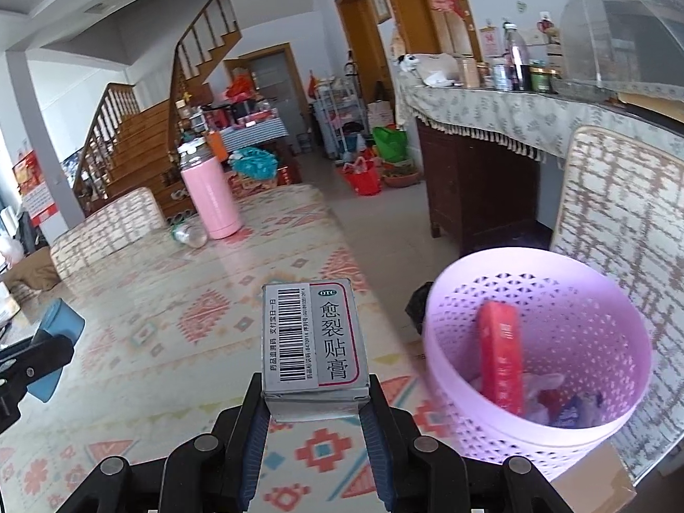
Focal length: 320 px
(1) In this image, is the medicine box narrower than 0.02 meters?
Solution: no
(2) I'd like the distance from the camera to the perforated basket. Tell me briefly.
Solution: About 0.140 meters.
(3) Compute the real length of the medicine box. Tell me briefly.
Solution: Around 0.051 meters, longest side.
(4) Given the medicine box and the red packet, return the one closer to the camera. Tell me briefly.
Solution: Should be the medicine box.
